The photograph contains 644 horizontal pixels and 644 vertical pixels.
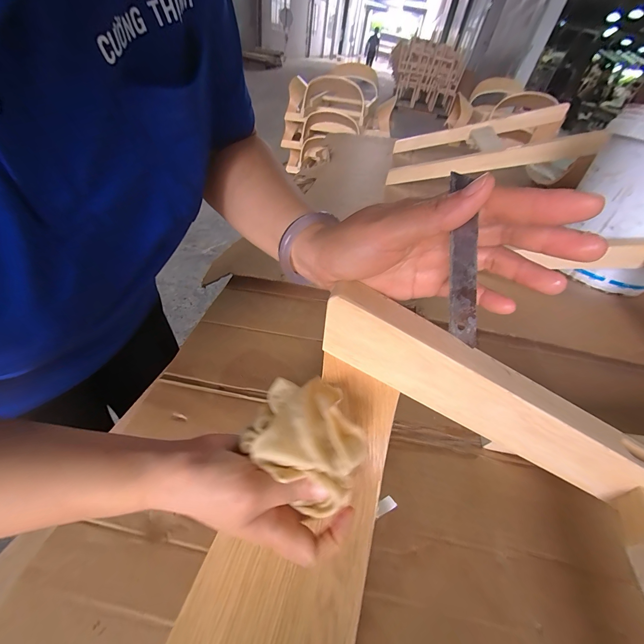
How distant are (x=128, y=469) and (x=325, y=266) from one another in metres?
0.205

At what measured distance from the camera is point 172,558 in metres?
0.319

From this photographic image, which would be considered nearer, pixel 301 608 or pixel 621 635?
pixel 301 608

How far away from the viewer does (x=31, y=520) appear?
0.192 m

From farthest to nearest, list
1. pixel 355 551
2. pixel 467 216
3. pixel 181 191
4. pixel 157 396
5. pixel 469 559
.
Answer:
pixel 157 396
pixel 469 559
pixel 355 551
pixel 181 191
pixel 467 216

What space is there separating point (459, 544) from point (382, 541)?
90 mm

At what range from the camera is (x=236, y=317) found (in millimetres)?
581

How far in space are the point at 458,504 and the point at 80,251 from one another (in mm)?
467

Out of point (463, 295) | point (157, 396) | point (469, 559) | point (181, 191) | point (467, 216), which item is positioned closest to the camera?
point (467, 216)

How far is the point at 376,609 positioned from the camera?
293 millimetres

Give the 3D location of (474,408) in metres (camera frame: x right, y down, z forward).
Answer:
(0.128, 0.073, 0.245)

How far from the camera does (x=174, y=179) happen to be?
9.33 inches

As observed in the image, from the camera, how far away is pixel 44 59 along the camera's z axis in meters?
0.147

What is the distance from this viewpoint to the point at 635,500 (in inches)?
9.63

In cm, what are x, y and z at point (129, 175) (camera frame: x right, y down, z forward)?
(-13.5, -10.3, 20.4)

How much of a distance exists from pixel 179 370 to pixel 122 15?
0.424m

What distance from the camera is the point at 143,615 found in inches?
11.21

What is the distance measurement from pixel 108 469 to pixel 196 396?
250 millimetres

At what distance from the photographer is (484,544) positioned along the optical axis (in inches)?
13.39

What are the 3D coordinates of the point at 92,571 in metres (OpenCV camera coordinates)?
(-0.242, 0.263, 0.307)

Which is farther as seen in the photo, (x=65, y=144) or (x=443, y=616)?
(x=443, y=616)

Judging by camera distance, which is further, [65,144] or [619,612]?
[619,612]

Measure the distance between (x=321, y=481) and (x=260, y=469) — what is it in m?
0.048
